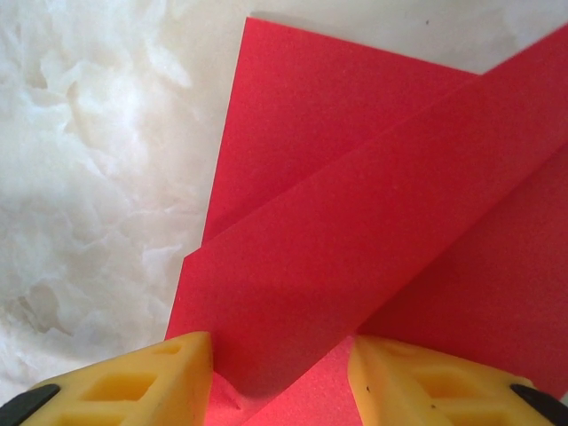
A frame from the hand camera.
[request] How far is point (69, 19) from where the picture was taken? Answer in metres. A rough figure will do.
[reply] 0.11 m
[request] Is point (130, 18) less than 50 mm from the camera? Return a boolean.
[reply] false
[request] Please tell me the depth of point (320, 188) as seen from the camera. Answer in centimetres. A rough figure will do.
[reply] 8 cm
